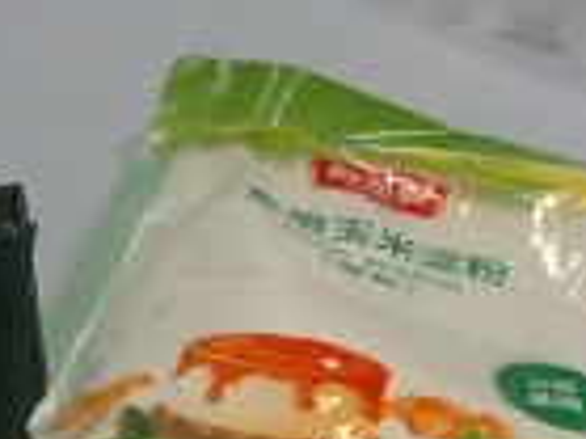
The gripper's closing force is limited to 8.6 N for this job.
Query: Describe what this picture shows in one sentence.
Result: A white and green plastic package of corn starch with Chinese writing and a food picture on it lies on a pale surface, with a dark object at the left edge.
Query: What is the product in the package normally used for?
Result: It is corn starch, normally used in cooking to thicken sauces and coat food.
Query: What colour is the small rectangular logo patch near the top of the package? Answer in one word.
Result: Red
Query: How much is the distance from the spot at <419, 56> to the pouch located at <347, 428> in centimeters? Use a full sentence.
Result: The distance of the spot at <419, 56> from the pouch located at <347, 428> is about 25.5 cm.
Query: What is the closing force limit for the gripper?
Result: 8.6 N
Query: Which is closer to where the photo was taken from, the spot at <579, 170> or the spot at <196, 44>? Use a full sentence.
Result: Looking at the spot at <579, 170> and the spot at <196, 44>, the camera sits closer to the spot at <579, 170>.
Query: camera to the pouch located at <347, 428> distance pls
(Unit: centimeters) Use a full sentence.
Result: Measured from the camera, the pouch located at <347, 428> is 16.7 cm away.
